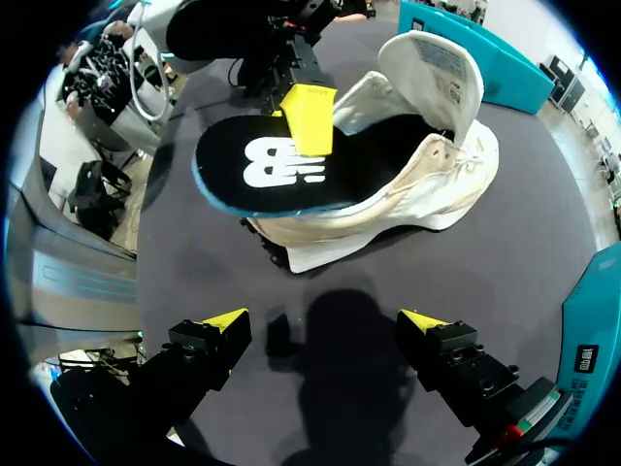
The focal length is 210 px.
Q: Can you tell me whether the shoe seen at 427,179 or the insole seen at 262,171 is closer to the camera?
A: the insole
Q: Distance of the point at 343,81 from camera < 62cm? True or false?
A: true
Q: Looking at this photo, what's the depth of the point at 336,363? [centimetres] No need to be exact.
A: 17cm
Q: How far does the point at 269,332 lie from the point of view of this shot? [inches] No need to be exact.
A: 7in
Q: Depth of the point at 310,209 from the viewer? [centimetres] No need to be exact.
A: 10cm
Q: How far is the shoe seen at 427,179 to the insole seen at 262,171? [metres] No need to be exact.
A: 0.10m
